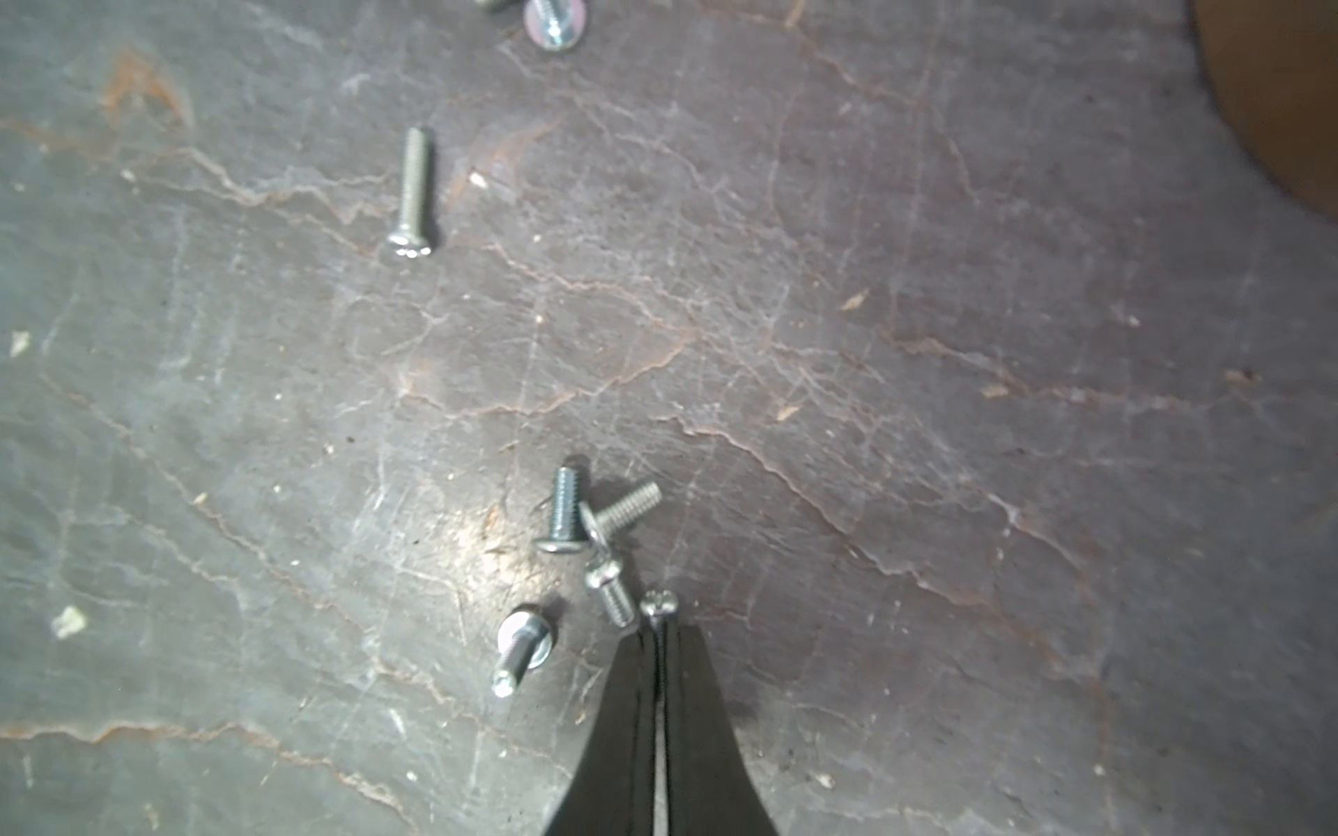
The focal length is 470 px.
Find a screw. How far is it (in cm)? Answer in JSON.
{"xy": [406, 236], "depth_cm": 9.4}
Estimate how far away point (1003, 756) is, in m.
0.10
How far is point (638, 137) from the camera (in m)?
0.09
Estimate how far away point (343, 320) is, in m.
0.10
